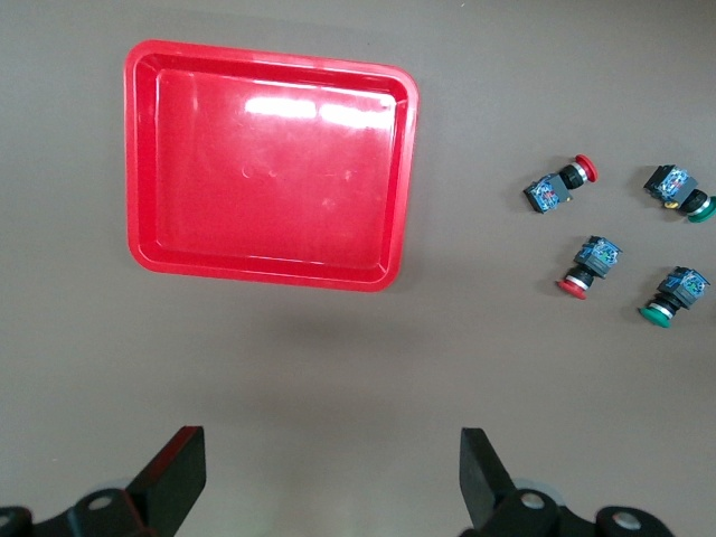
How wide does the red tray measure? 13.0 in
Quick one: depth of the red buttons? 20.2 in
